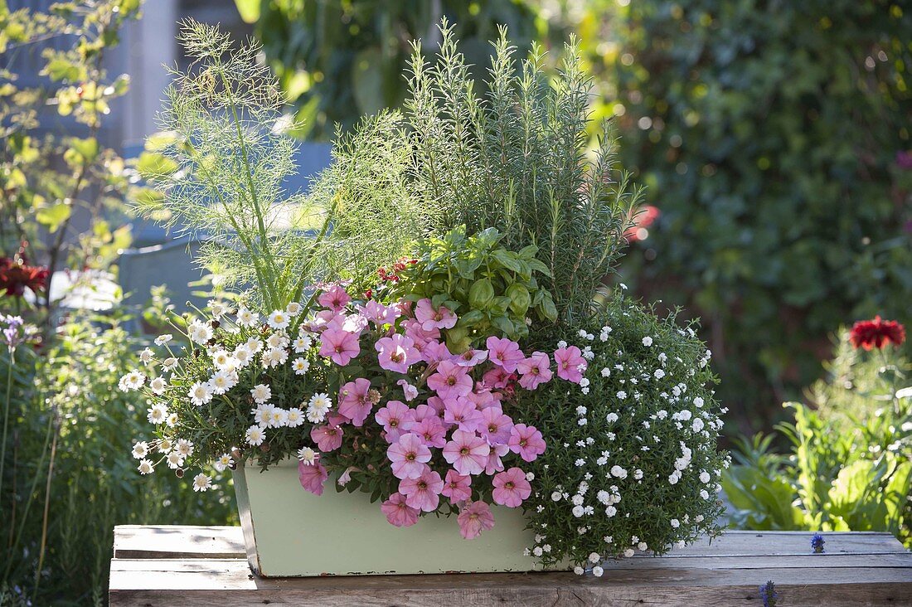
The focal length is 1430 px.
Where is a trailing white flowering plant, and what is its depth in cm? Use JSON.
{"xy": [626, 444], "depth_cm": 192.5}
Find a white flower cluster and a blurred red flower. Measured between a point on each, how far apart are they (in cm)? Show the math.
White flower cluster: at (220, 381), depth ≈ 183.8 cm
Blurred red flower: at (876, 333), depth ≈ 274.7 cm
Gap in the image plane ≈ 111.0 cm
Depth gap = 274.7 - 183.8 = 90.9 cm
Total distance = √(gap in the image plane² + depth gap²) = √(111.0² + 90.9²) = 143.5 cm
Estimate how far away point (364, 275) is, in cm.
205.5
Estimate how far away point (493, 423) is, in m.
1.865
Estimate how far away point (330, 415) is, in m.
1.873
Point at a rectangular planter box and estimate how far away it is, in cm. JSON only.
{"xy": [359, 532], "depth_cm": 191.8}
